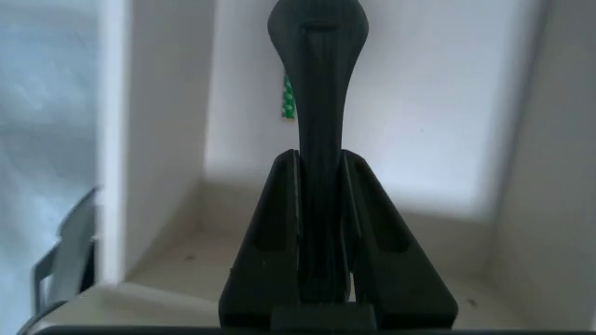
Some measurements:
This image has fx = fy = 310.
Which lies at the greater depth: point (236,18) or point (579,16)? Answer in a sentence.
That's point (236,18).

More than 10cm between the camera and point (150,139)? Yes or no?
yes

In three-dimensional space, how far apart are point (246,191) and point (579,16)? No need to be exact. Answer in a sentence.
I get 34cm.

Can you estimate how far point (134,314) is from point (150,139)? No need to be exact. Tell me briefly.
Straight line: 14cm.

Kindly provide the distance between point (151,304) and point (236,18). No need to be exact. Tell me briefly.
Estimated: 29cm.

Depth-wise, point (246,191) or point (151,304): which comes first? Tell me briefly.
Looks like point (151,304).

